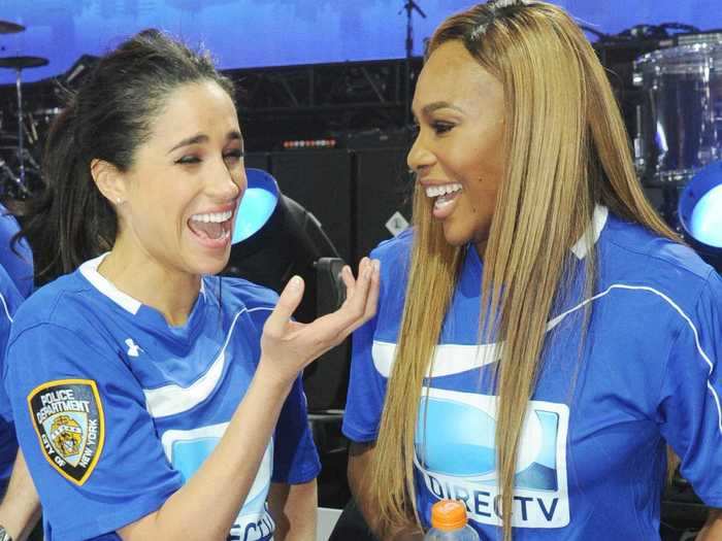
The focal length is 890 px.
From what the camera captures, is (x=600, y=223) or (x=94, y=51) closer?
(x=600, y=223)

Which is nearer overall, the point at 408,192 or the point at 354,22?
the point at 408,192

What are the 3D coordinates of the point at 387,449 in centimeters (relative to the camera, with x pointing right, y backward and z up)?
(4, -141, -28)

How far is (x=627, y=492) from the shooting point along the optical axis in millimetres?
1285

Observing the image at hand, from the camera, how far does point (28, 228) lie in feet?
5.30

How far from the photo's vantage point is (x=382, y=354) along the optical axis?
1.48 metres

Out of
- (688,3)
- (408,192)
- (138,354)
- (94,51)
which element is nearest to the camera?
(138,354)

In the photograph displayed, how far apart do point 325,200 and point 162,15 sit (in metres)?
2.40

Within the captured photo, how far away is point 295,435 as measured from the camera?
156 centimetres

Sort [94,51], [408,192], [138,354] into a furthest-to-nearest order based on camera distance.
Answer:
[94,51] > [408,192] > [138,354]

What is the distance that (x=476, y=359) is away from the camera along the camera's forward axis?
1.35m

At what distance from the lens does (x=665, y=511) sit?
2357 mm

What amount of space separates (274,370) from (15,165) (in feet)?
19.5

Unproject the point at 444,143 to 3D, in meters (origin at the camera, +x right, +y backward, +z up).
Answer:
(0.12, -1.28, 0.18)

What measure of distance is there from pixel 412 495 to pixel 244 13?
17.3 ft

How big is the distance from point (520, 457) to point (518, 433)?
0.04 m

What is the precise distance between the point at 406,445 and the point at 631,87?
3856mm

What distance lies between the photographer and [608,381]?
4.14ft

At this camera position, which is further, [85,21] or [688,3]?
[85,21]

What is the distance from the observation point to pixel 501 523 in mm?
1293

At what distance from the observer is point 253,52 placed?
609cm

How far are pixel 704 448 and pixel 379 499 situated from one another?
50 cm

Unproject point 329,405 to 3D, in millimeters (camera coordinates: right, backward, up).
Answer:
(-105, -2988, -453)
